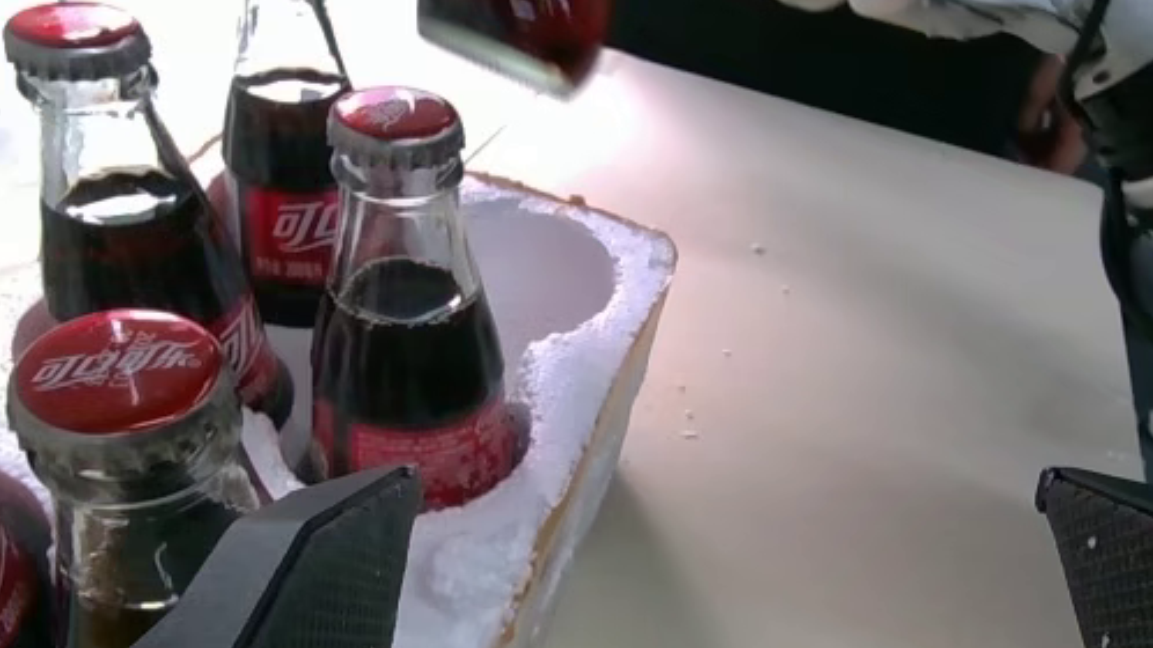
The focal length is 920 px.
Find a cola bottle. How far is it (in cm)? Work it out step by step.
Position in the image: (130, 227)
Endpoints: (42, 264), (204, 195)
Span in pixels = sqrt((204 - 42)^2 + (264 - 195)^2) = 176 px
Physical span ≈ 4.1 cm
Distance = focal length * physical span / span in pixels = 920 * 4.1 / 176 = 21.4 cm
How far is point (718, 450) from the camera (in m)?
0.38
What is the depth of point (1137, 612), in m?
0.08
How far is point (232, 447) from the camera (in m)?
0.14
